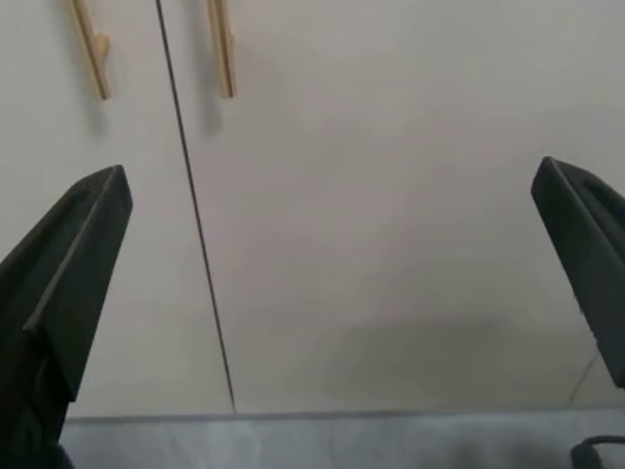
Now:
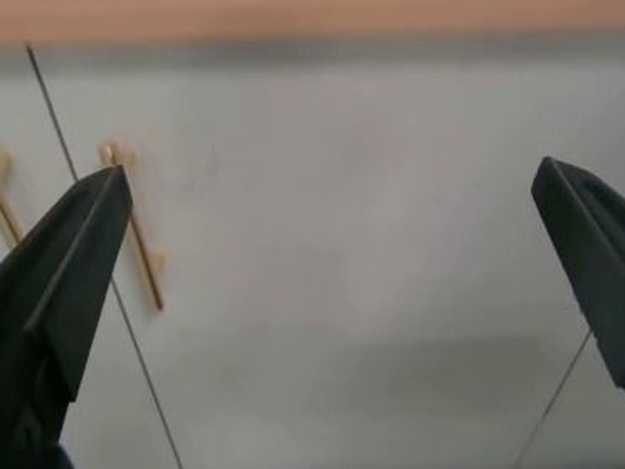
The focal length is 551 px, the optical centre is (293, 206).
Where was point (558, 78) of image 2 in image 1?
out of view
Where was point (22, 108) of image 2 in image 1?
out of view
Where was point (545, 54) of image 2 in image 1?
out of view
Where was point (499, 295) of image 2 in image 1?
[618, 136]
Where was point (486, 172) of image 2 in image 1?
out of view
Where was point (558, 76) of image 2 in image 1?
out of view
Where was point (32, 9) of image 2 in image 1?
out of view
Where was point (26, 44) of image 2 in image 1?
out of view
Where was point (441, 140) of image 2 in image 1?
out of view
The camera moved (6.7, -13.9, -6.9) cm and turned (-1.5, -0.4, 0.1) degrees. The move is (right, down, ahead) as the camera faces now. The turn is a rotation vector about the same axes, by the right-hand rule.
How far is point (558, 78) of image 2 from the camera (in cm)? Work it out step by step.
Same point in image 1: out of view, so can't triangulate
Depth by eye ≈ 32.2 cm
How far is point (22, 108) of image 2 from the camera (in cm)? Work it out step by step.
Same point in image 1: out of view, so can't triangulate
Depth by eye ≈ 31.9 cm
